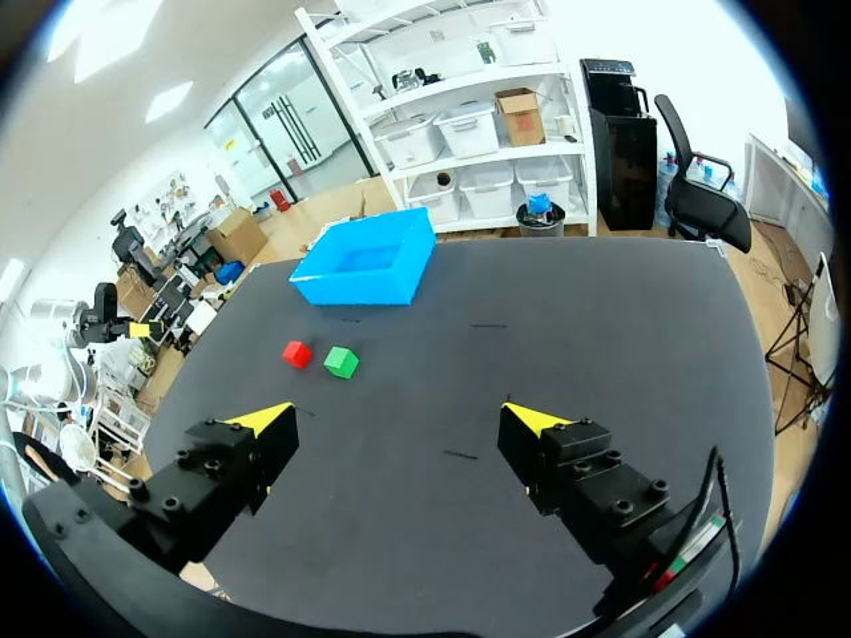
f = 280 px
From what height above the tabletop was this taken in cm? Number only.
27.4

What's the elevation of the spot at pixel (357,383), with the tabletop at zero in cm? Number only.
0.0

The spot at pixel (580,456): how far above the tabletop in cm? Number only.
18.7

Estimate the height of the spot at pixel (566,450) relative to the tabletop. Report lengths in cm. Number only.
19.2

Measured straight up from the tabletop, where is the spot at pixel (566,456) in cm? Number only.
19.0

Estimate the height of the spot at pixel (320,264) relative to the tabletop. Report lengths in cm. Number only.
4.2

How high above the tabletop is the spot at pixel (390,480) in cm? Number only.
0.0

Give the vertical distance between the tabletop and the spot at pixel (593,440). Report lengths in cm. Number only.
18.9

